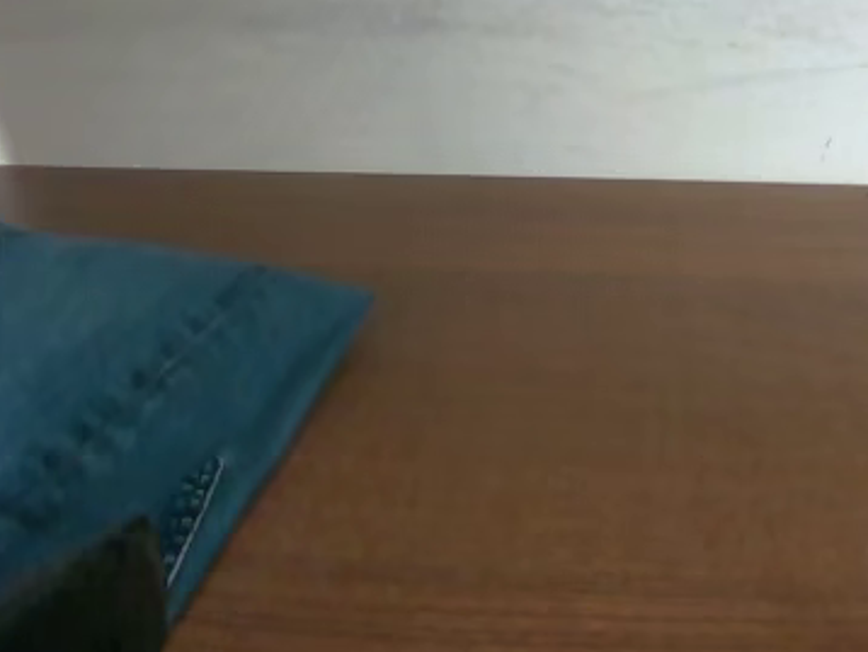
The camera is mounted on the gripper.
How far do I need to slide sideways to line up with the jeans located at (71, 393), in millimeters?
197 mm to the left
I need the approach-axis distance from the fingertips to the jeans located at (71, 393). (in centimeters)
Roughly 19.7 cm
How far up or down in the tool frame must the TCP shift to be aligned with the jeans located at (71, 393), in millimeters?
115 mm down
